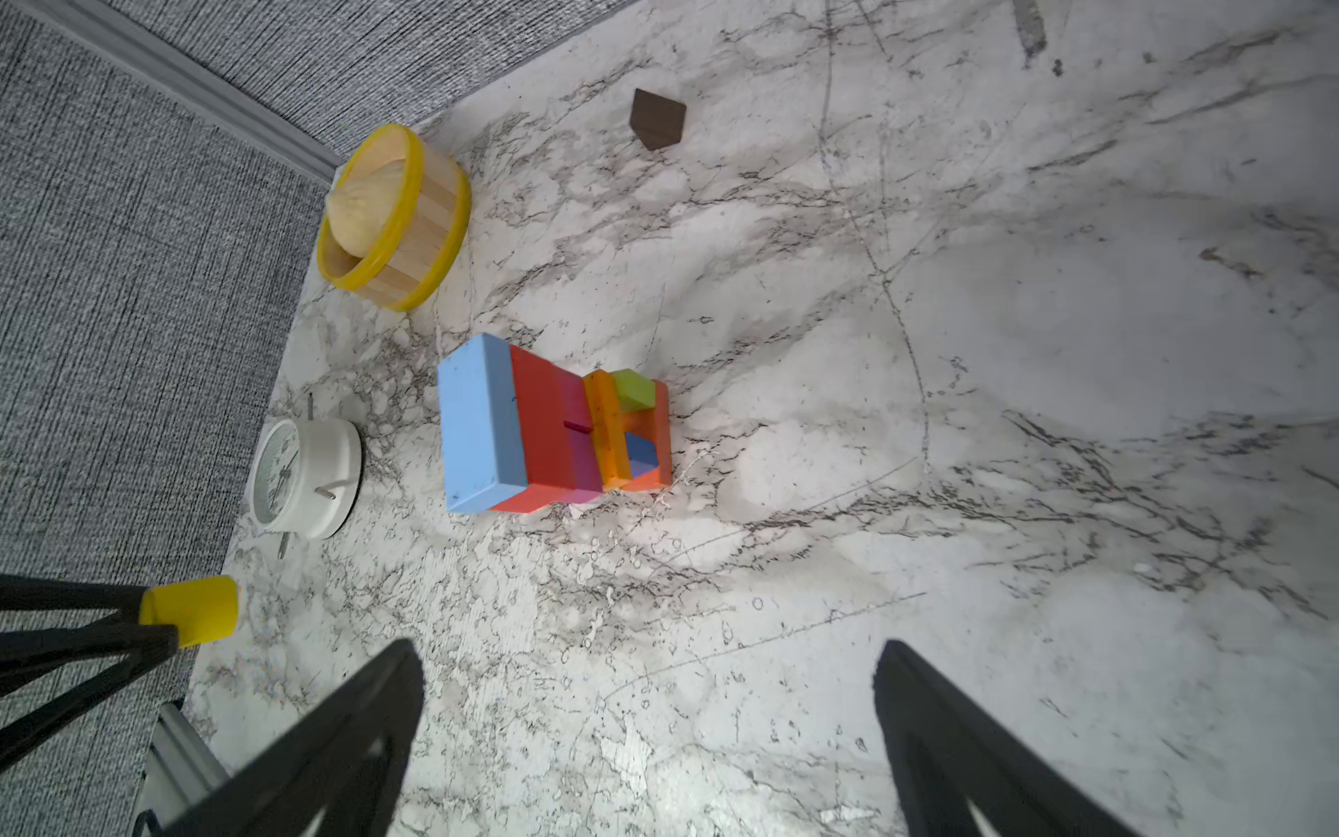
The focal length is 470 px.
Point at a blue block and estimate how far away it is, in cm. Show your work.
Position in the image: (476, 390)
Edge pixels: (467, 341), (489, 507)
Span in the image = sqrt((489 - 467)^2 + (507 - 341)^2) = 167 px
Actual span ≈ 6.3 cm
Depth = focal length * actual span / span in the image = 470 * 6.3 / 167 = 17.7 cm
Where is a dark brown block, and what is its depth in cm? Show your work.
Position in the image: (657, 114)
Edge pixels: (631, 116), (682, 125)
Span in the image = sqrt((682 - 631)^2 + (125 - 116)^2) = 52 px
Actual span ≈ 3.7 cm
Depth = focal length * actual span / span in the image = 470 * 3.7 / 52 = 33.4 cm
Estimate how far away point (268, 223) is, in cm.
69.7
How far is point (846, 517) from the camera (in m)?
0.223
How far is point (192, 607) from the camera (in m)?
0.232
